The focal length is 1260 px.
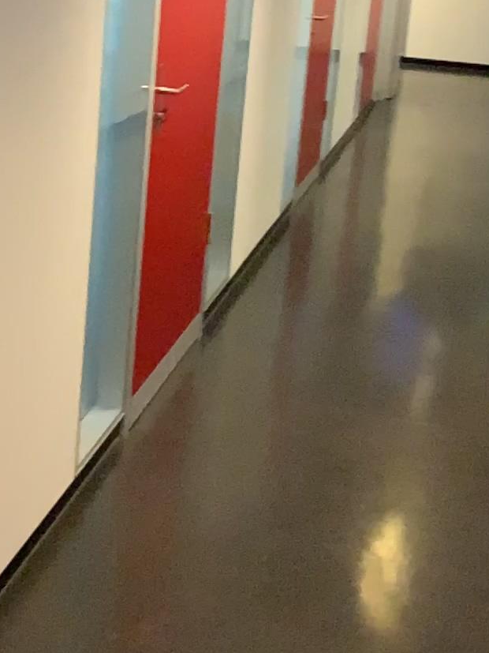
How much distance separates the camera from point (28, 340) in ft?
9.52

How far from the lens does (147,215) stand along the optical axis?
3.96 m

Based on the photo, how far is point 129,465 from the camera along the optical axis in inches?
147

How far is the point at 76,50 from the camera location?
2927 millimetres

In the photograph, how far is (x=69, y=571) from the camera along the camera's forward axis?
3129 millimetres

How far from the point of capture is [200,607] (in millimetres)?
3041

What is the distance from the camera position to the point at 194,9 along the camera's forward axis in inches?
163

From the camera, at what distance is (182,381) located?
14.3ft

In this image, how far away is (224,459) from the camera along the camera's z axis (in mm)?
3815
